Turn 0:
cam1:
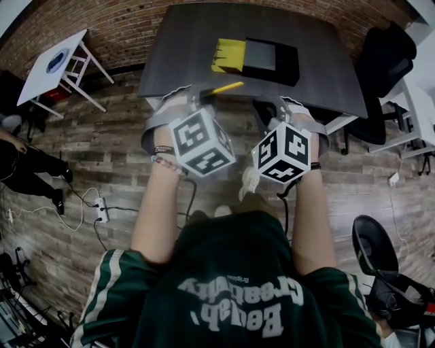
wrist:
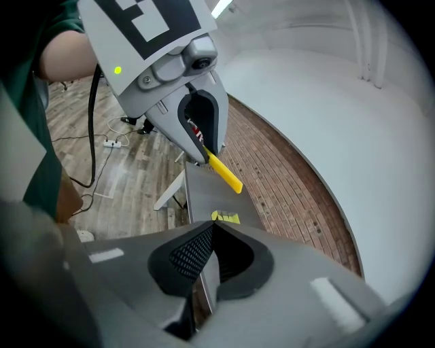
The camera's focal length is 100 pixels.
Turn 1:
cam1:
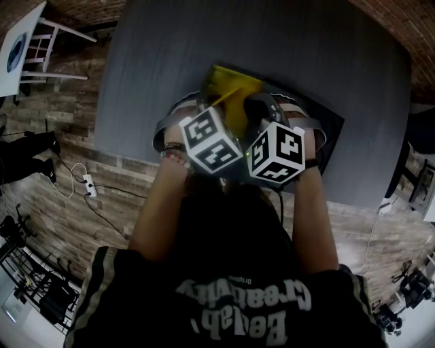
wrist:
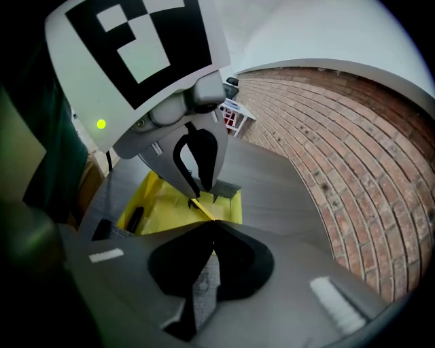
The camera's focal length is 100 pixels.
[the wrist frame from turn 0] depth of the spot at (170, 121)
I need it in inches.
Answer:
3.5 inches
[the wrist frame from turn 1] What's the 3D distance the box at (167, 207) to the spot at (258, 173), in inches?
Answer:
13.0 inches
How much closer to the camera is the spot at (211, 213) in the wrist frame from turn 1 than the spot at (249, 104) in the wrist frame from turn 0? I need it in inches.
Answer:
44.7 inches
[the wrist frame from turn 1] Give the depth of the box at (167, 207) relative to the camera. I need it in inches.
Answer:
7.5 inches
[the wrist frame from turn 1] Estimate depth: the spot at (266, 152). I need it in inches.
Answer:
21.2 inches
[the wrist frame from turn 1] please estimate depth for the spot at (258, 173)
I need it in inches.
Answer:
15.0 inches
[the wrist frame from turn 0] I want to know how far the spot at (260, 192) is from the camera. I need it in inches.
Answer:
41.6 inches
